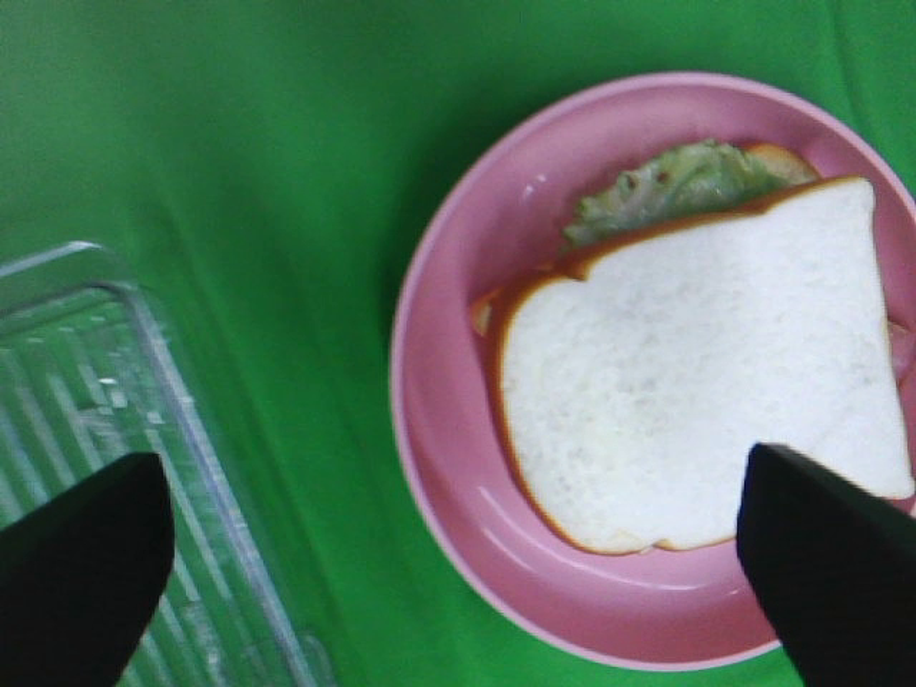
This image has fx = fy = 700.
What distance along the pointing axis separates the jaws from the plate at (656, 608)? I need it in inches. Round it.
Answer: 4
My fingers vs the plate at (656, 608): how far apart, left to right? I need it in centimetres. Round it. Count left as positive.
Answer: -8
